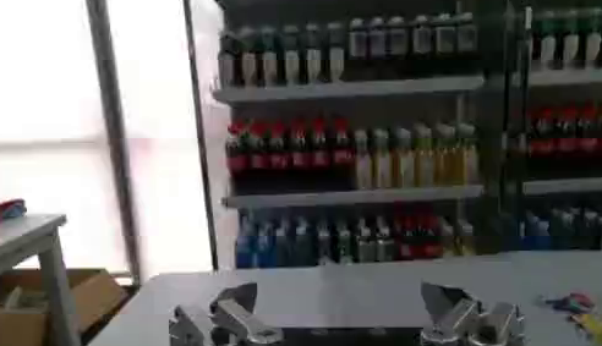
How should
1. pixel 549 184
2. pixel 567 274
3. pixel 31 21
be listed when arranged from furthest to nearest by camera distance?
pixel 31 21 → pixel 549 184 → pixel 567 274

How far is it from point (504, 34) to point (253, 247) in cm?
104.8

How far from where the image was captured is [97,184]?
2.118 metres

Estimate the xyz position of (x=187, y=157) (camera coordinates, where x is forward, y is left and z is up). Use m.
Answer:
(2.054, 0.565, 0.078)

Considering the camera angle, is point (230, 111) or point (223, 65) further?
point (230, 111)

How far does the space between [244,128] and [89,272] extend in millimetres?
1329

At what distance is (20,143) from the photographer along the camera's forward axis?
2111mm

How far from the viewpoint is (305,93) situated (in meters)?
1.332

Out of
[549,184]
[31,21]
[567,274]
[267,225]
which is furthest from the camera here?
[31,21]

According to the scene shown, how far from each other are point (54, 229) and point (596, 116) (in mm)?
1677

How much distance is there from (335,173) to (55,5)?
1.603m

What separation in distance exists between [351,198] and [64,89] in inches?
62.36

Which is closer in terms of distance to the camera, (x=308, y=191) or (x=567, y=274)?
(x=567, y=274)

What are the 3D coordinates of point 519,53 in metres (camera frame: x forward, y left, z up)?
(1.149, -0.630, 0.345)

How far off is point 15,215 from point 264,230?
2.439ft

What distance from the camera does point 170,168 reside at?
6.790 feet

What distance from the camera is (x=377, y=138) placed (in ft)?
4.469

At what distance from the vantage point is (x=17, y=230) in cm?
95.4

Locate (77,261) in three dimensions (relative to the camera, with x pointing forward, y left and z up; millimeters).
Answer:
(2208, 1211, -480)

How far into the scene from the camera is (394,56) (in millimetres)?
1341

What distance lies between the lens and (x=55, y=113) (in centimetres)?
207.0

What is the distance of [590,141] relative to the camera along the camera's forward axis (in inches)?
51.46

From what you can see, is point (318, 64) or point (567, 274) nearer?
point (567, 274)
